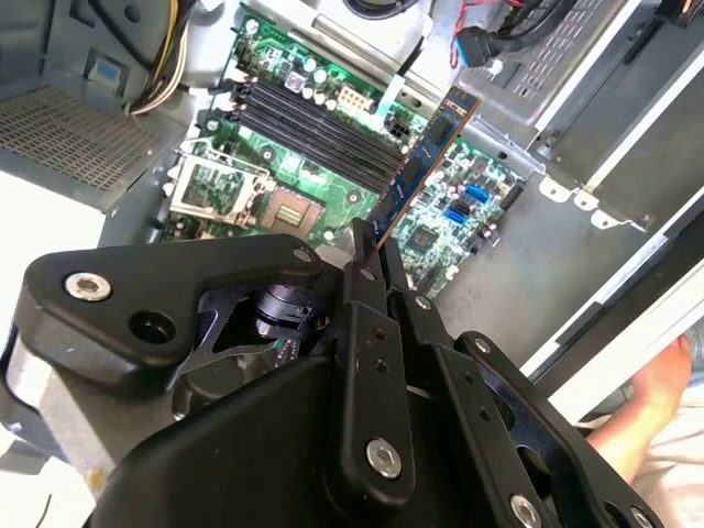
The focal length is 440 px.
What's the depth to the point at (x=435, y=260)? Round it. Use a full sentence. Answer: The camera sees the point at (x=435, y=260) at a depth of 39 centimeters.
Taking depth into account, what's the distance between the point at (x=231, y=103) and the point at (x=447, y=197)? Round it. Use a full sentence. Answer: The distance separating the point at (x=231, y=103) and the point at (x=447, y=197) is roughly 18 centimeters.
How far do you reckon the point at (x=624, y=98) is from the point at (x=435, y=260)? Round it. Use a full sentence. Answer: Going straight from the point at (x=624, y=98) to the point at (x=435, y=260) covers 18 centimeters.
Is the point at (x=560, y=473) nearer than 20 centimeters to the camera or not? Yes or no? Answer: Yes.
Camera distance of the point at (x=447, y=197)? Round it. Use a full sentence. Answer: In camera coordinates, the point at (x=447, y=197) has a depth of 36 centimeters.
Would you say the point at (x=24, y=475) or the point at (x=103, y=295) is farther from the camera? Use a full sentence. Answer: Given the point at (x=24, y=475) and the point at (x=103, y=295), the farther one from the lens is the point at (x=24, y=475).
Depth reading at the point at (x=231, y=103)? Round it. Use a full sentence. Answer: The point at (x=231, y=103) lies at roughly 29 centimeters from the camera.
What's the camera depth reading for the point at (x=624, y=98)? Round it. Use a full sentence. Answer: From where the picture was taken, the point at (x=624, y=98) is about 31 centimeters away.
